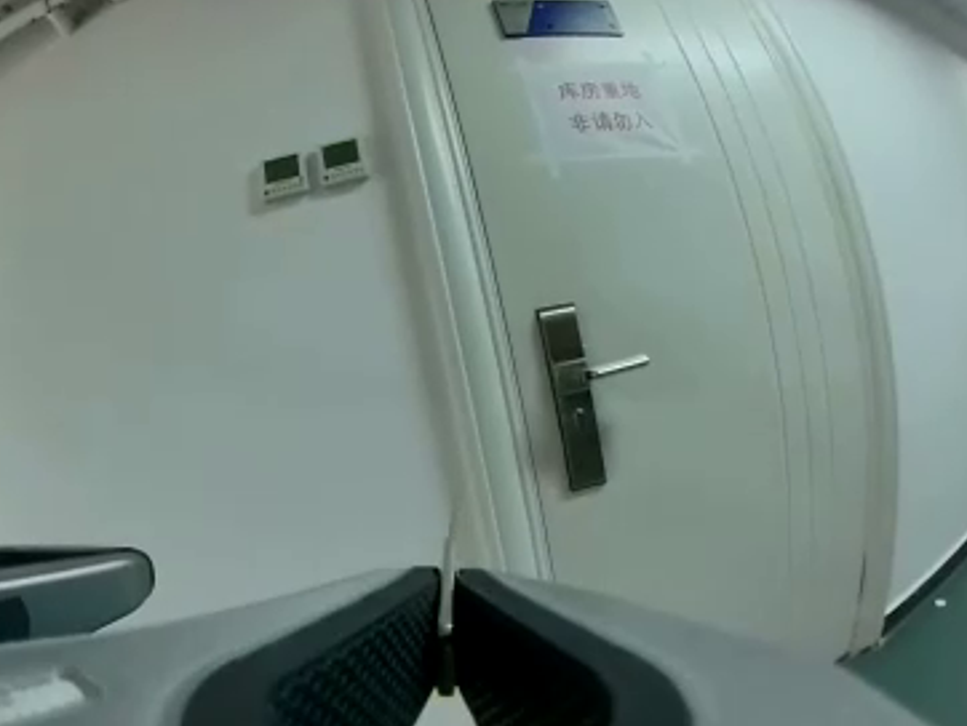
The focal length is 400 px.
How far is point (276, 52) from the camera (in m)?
0.647
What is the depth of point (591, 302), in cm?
68.3
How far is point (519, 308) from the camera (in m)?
0.678
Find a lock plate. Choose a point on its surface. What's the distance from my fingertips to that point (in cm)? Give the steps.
Where the fingertips would meet: pixel (428, 555), depth ≈ 10.7 cm
Lock plate: pixel (575, 401), depth ≈ 67.3 cm
Forward = object depth - fingertip depth = 67.3 - 10.7 = 56.6 cm
Right of the fingertips ≈ 21.5 cm
Down from the fingertips ≈ 0.9 cm
Total distance = sqrt(forward^2 + right^2 + down^2) = sqrt(56.6^2 + 21.5^2 + 0.9^2) = 60.6 cm
